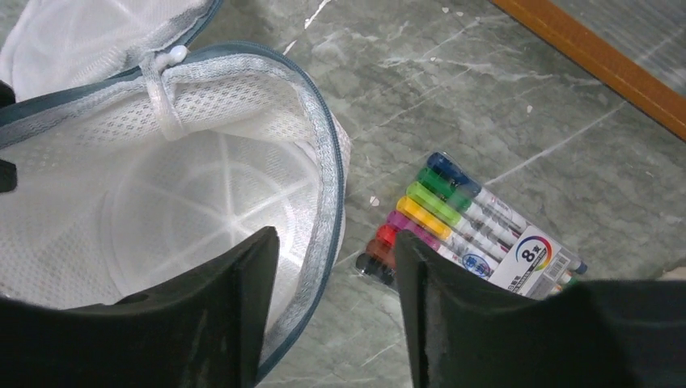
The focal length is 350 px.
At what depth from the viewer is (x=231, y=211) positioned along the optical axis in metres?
0.26

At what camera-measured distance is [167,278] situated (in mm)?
260

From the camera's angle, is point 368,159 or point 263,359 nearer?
point 263,359

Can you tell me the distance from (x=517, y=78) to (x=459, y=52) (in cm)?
4.6

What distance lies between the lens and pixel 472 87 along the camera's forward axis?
25.2 cm

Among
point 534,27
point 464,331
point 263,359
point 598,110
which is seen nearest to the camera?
point 464,331

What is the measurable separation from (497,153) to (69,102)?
0.817 feet

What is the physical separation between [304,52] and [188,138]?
104 mm

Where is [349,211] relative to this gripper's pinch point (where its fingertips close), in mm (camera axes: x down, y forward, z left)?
(-5, 108, -6)

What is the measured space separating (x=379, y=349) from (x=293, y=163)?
0.507 feet

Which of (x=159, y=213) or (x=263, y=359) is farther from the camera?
(x=159, y=213)

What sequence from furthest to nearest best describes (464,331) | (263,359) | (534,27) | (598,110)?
1. (598,110)
2. (534,27)
3. (263,359)
4. (464,331)

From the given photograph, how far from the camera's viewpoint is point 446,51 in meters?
0.25

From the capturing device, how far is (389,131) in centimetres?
25.4

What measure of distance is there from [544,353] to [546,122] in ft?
0.83

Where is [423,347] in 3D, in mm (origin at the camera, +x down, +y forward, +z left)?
(42, 95, -20)

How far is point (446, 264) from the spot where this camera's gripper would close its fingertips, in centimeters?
6.0

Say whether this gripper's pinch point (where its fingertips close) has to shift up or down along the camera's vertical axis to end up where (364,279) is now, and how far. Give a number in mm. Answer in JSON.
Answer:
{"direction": "down", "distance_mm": 46}

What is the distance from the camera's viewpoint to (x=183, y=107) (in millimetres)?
151

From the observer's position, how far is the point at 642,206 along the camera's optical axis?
0.26 meters

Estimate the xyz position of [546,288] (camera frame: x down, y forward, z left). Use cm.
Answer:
(6.9, 25.0, -14.2)

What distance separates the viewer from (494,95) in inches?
9.96

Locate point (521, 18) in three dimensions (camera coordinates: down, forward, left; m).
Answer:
(-0.118, 0.236, -0.117)

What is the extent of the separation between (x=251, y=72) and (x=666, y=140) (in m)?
0.30

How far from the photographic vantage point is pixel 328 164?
13.5 cm

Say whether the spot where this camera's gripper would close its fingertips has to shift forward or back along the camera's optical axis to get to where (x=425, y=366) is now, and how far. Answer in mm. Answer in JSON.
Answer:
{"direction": "back", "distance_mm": 56}
